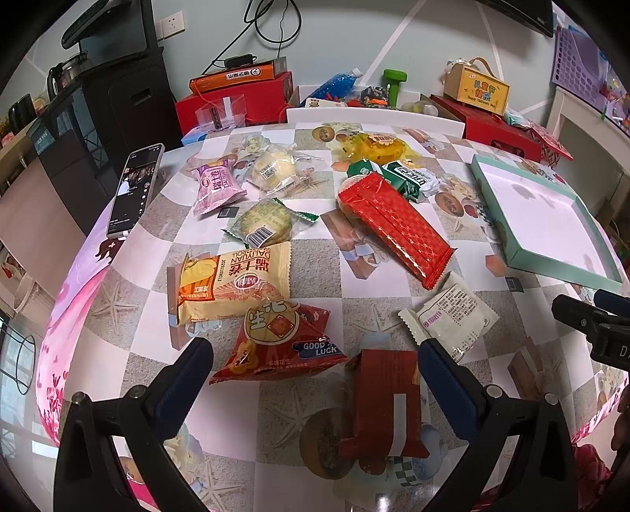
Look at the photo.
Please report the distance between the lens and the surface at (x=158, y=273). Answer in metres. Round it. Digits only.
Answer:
0.21
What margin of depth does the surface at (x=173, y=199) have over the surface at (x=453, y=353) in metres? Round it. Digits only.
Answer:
0.13
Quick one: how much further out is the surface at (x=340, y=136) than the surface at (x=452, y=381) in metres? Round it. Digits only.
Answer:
0.30
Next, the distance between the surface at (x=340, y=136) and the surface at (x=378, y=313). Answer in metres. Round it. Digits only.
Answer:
0.32
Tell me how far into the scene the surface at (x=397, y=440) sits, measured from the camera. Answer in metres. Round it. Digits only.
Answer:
0.11
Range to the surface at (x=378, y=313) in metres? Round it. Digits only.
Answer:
0.19
